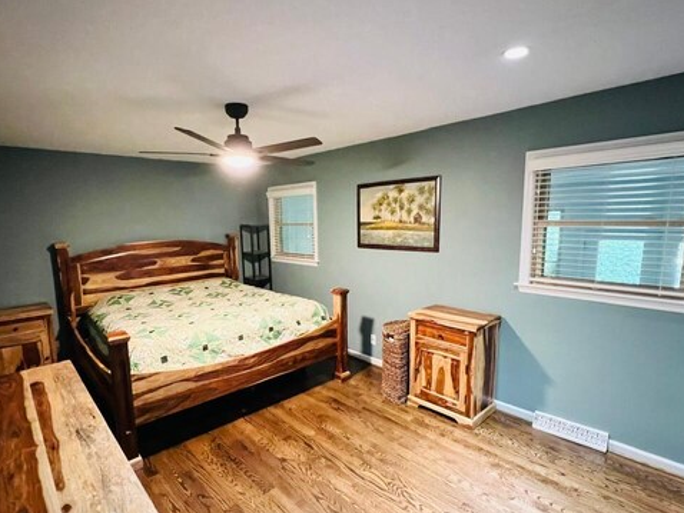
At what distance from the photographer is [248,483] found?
215 cm

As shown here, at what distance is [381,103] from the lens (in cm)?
260

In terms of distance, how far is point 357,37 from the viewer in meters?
1.66

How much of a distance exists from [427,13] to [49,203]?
3.94m

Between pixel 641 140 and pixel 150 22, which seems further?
pixel 641 140

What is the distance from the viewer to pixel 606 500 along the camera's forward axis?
2147mm

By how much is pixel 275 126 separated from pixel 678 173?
2647 mm

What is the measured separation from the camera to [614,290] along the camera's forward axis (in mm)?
2569

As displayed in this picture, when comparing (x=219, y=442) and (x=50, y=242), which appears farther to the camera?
(x=50, y=242)

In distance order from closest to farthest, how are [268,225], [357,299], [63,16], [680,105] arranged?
[63,16] < [680,105] < [357,299] < [268,225]

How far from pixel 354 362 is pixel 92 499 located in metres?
3.25

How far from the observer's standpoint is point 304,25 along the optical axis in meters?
1.52

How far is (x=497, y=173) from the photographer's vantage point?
301cm

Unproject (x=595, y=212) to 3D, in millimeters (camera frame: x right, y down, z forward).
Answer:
(1654, -283, 2614)

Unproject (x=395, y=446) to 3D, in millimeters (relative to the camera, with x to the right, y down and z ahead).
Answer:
(360, 1330, 2576)

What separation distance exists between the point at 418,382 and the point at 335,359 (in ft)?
2.96

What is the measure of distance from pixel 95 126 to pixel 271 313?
2.05 m

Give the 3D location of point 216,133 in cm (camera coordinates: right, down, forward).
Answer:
(-110, -106, 319)

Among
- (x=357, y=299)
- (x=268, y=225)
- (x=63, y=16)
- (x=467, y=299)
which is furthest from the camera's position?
(x=268, y=225)

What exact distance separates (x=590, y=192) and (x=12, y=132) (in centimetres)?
439

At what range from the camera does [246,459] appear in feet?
7.75

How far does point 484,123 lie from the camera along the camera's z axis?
3049mm

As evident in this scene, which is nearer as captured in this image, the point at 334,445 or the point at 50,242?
the point at 334,445
